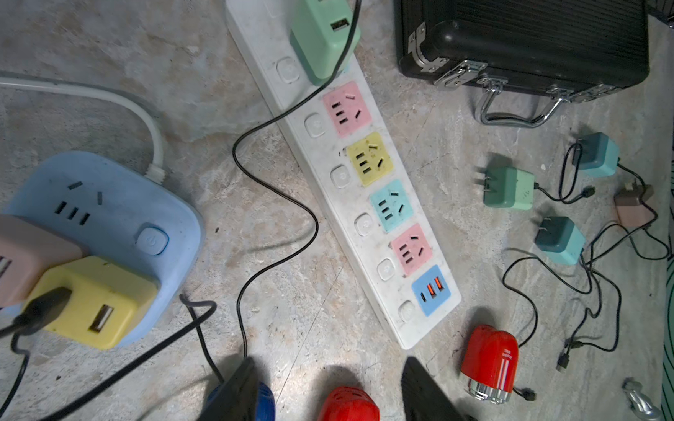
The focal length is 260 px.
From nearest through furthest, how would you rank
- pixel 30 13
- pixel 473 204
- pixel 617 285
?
pixel 30 13 < pixel 473 204 < pixel 617 285

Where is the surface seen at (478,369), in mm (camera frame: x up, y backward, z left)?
(-154, -264, -145)

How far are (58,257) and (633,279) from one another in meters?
0.659

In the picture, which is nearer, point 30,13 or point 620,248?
point 30,13

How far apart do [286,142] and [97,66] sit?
0.456 ft

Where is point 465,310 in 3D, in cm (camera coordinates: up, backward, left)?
(-10.5, -29.0, -14.4)

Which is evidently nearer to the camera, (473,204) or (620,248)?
(473,204)

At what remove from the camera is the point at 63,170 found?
149mm

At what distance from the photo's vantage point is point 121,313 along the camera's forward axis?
12.1 cm

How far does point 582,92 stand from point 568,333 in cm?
28.7

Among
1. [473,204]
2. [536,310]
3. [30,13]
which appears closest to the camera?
[30,13]

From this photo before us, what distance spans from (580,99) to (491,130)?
0.121 metres

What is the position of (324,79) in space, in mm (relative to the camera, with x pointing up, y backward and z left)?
(90, -193, 10)

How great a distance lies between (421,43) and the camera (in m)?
0.226

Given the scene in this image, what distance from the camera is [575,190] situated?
0.358 metres

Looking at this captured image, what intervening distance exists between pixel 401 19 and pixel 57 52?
0.283 meters

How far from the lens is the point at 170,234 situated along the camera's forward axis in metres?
0.168

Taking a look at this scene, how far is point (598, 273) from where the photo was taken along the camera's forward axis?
1.197ft

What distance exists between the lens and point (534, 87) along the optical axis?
293mm

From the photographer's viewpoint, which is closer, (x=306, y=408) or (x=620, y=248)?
(x=306, y=408)

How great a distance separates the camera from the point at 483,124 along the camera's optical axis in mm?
296

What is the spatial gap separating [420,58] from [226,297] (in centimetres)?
25.3

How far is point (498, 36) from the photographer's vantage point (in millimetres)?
225
